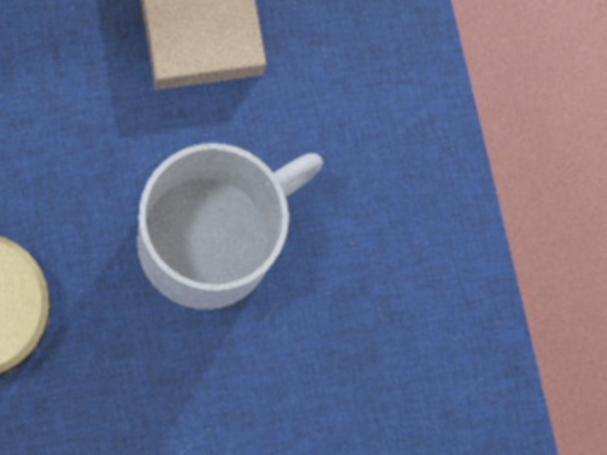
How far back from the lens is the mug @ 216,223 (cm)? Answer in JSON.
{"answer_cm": 88.6}
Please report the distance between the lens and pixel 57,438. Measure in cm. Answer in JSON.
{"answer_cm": 85.4}
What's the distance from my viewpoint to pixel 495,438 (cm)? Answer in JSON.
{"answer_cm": 88.8}
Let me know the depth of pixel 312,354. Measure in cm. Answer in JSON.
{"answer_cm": 88.3}
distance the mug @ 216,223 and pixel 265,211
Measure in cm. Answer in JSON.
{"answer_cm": 3.5}
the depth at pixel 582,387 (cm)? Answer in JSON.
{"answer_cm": 177.3}
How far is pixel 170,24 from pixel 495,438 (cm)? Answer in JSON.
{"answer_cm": 32.4}
